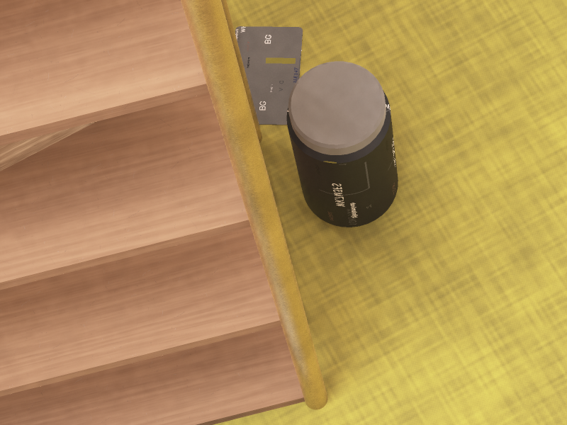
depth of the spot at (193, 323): 118 cm.
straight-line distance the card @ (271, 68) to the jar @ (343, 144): 21 cm.
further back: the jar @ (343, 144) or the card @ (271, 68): The card.
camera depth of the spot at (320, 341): 135 cm.
